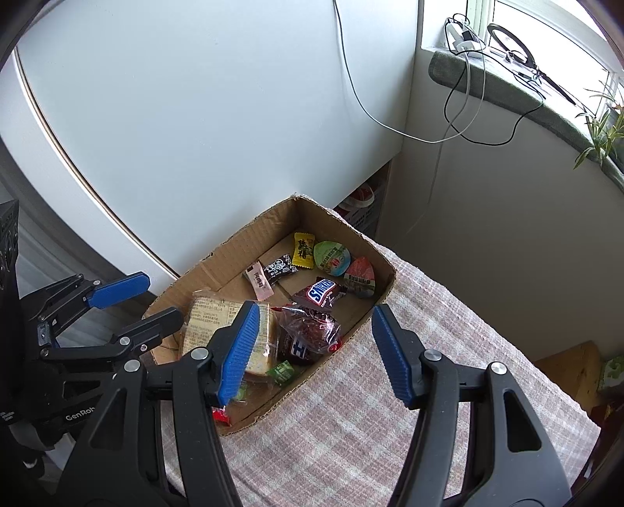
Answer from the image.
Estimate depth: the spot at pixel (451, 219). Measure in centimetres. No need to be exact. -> 61 centimetres
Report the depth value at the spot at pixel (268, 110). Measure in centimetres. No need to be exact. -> 26 centimetres
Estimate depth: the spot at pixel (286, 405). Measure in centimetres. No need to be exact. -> 22 centimetres
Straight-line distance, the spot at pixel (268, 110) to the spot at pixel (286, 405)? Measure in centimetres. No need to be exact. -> 34 centimetres
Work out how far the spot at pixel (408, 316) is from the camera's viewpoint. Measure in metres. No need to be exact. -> 0.27 metres
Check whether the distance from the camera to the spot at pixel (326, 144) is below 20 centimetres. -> No
